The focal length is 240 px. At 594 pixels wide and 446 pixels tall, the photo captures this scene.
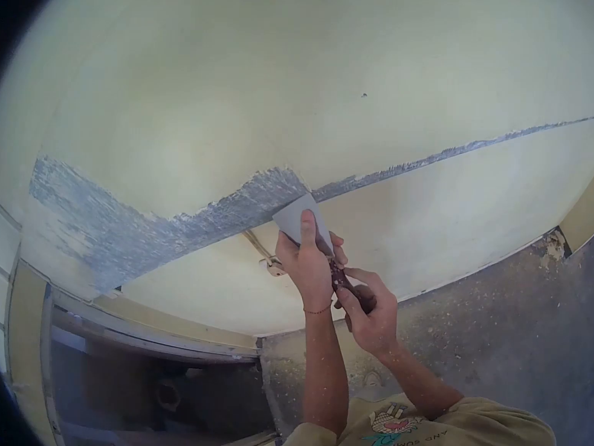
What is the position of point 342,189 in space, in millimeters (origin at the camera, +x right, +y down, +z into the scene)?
(61, -45, 312)

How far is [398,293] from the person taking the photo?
1.095 m

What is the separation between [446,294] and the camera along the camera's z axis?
1.190m

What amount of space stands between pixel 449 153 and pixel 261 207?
0.273 meters

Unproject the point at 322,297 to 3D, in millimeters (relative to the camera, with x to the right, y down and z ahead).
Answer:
(30, 92, 280)

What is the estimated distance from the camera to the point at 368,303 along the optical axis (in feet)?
1.011

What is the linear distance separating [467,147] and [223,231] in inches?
15.29

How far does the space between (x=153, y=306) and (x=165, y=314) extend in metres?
0.104

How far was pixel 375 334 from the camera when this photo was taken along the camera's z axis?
26.4 cm

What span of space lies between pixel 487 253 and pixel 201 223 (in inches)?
50.31

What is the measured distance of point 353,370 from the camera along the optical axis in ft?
4.038

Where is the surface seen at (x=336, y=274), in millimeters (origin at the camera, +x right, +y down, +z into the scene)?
(52, 69, 307)

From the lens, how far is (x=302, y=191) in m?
0.307

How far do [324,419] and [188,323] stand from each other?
938mm

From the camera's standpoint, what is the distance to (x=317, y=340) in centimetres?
28.4

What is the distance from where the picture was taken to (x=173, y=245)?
0.373 m

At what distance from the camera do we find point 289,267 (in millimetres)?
298
